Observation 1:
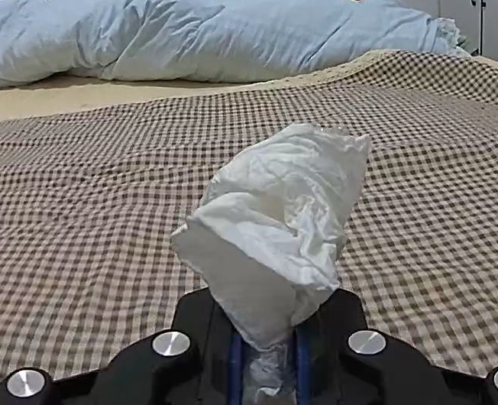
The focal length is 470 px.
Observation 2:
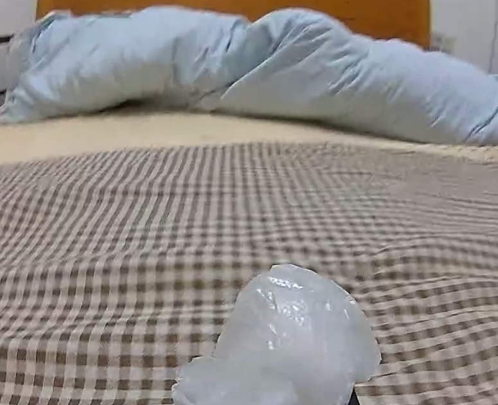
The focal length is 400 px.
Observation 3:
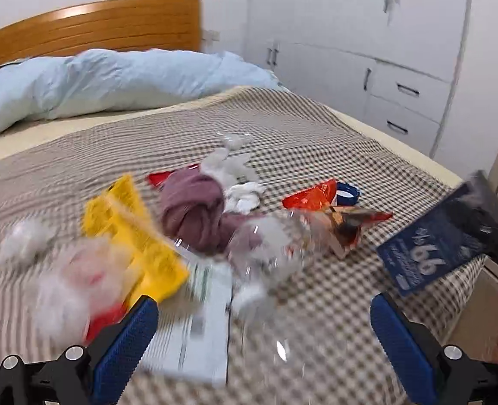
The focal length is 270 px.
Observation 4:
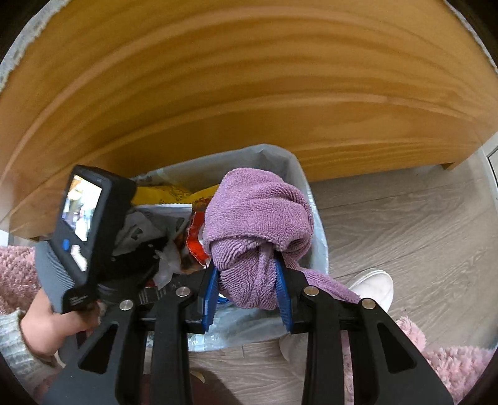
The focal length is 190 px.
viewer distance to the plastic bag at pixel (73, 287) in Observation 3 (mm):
165
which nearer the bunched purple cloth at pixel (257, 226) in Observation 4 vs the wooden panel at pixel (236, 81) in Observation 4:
bunched purple cloth
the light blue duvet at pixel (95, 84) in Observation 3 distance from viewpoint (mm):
685
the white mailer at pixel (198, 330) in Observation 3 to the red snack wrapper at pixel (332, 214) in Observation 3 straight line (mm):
186
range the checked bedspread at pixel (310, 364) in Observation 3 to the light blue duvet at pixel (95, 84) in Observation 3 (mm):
899
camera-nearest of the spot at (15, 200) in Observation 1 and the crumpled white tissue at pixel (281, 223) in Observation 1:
crumpled white tissue at pixel (281, 223) in Observation 1
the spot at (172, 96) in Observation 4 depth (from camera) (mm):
124
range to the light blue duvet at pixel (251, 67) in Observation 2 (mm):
753
